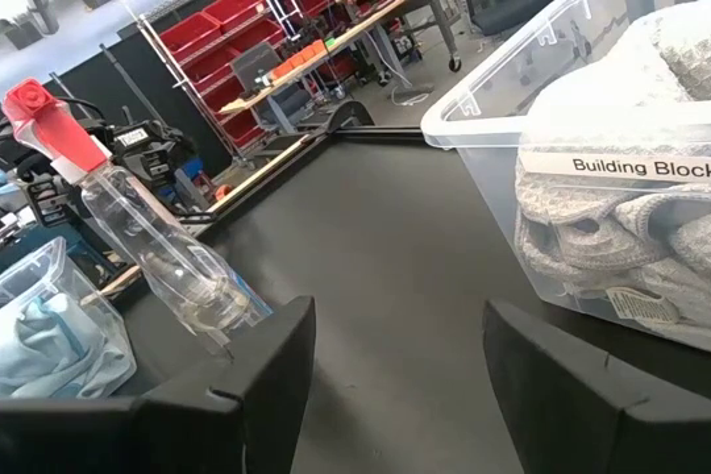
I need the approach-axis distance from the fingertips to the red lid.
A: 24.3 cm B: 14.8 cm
B
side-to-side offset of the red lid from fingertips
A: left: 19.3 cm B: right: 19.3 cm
A
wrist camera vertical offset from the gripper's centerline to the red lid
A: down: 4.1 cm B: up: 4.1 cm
B
